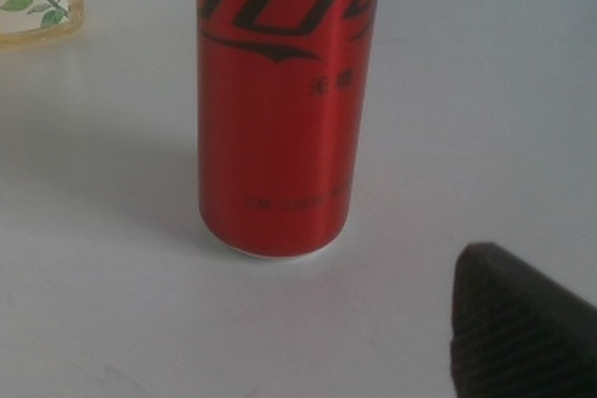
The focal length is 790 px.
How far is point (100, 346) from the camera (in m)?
0.25
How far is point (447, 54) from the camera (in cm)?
40.0
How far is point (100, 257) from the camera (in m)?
0.28
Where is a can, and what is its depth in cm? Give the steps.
Location: (294, 32)
Edge pixels: (198, 27), (372, 27)
Size in pixels = 372 - 198 = 174 px
Actual size ~ 5.3 cm
Distance = focal length * actual size / size in pixels = 790 * 5.3 / 174 = 24.1 cm
